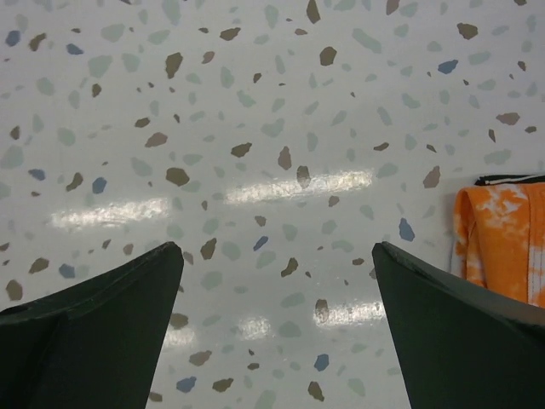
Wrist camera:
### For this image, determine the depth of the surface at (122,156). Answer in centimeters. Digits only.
30.1

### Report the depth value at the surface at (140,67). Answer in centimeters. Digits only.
30.3

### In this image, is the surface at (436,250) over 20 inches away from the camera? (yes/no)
no

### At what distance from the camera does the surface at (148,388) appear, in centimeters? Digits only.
11.5

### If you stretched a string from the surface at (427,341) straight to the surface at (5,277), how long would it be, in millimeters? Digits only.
351

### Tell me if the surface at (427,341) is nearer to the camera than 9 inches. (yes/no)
yes

